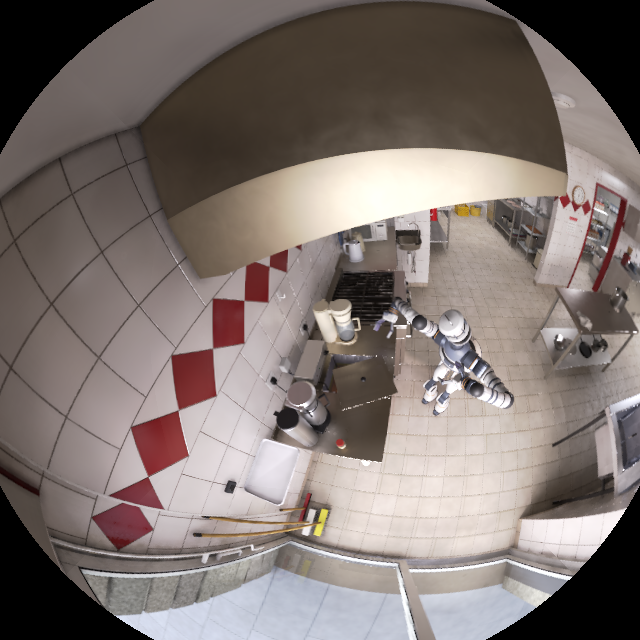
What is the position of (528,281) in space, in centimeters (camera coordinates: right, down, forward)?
(367.6, -67.9, 252.6)

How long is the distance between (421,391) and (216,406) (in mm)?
1961

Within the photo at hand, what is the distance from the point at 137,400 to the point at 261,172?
0.711 metres

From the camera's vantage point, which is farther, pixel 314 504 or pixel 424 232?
pixel 424 232

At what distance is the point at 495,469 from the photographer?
117.5 cm

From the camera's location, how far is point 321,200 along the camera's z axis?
416 millimetres

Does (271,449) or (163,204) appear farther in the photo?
(271,449)

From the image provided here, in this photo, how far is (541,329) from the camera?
1667 millimetres

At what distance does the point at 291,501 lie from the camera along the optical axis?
136.0 centimetres

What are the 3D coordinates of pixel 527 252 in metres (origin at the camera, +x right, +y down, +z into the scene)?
(4.145, -1.348, 2.768)

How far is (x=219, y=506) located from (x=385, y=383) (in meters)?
1.179

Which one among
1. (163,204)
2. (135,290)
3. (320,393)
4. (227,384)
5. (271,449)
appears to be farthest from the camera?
(320,393)

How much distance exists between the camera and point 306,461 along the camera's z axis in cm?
165.6

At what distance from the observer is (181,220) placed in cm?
53.0

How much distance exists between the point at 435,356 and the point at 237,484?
2.285 meters

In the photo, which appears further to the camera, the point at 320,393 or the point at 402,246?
the point at 402,246

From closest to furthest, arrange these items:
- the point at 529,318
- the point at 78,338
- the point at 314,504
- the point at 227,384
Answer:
the point at 78,338 < the point at 227,384 < the point at 314,504 < the point at 529,318

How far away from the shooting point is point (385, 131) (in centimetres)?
27.9

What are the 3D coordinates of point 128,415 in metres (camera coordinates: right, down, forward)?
(-0.566, 0.282, 0.419)

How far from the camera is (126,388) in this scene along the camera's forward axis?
42.9 centimetres

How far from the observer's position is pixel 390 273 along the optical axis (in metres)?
2.090

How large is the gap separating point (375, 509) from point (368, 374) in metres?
1.277

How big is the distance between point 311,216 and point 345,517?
84.17 inches
